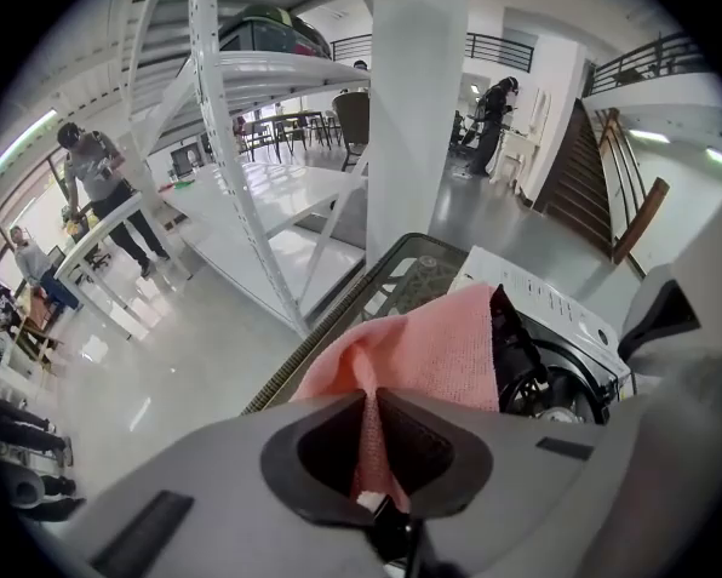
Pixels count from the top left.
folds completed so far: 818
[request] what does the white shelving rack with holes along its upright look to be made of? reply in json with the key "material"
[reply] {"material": "painted metal"}
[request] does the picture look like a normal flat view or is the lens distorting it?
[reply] strong fisheye distortion, dark corners
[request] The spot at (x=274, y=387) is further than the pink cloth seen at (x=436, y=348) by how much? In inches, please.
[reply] 2.1
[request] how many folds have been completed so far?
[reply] 818 folds
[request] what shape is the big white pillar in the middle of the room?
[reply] tall, straight and upright
